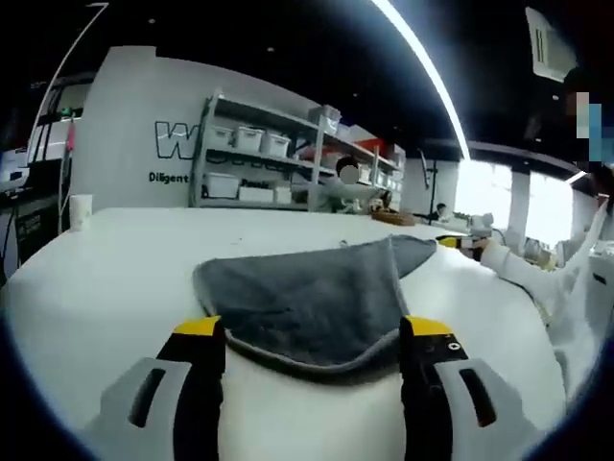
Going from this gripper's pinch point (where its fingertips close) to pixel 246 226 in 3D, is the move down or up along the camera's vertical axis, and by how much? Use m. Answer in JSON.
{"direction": "up", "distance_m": 0.064}

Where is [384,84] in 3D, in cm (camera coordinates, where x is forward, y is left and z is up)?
(249.8, -117.2, 232.6)

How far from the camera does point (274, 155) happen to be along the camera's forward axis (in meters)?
2.256

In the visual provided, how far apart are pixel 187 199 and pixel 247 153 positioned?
3.310 ft

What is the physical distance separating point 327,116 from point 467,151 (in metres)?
3.751

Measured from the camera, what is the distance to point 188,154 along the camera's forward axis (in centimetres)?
207.9

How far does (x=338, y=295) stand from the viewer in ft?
0.758

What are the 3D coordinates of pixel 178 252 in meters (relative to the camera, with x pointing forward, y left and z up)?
(0.292, 0.224, -0.037)

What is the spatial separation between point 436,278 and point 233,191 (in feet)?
7.583

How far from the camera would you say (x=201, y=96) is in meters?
1.950

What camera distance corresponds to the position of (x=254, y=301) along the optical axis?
19.0 cm

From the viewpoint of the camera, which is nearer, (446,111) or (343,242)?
(343,242)

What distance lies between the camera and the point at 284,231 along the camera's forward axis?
0.590 metres

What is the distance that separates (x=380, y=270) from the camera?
333 millimetres

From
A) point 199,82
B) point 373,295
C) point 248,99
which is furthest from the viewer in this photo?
point 248,99

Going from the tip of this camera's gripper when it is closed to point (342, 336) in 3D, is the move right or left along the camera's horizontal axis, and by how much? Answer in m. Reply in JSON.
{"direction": "right", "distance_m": 0.029}

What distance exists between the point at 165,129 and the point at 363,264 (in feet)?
8.757

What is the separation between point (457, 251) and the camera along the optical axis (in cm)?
62.8

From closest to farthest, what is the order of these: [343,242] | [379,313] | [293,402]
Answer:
[293,402] < [379,313] < [343,242]

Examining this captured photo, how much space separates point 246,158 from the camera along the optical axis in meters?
2.573

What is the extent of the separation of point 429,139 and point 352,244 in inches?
216.90

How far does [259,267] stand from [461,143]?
5050 mm

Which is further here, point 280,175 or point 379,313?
point 280,175

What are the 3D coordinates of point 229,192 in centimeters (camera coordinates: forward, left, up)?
(222.5, 95.0, 44.3)

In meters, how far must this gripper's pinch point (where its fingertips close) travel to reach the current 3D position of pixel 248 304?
0.083

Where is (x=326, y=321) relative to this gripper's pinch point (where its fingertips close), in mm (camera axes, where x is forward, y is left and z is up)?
(51, -17, -33)

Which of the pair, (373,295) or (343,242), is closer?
(373,295)
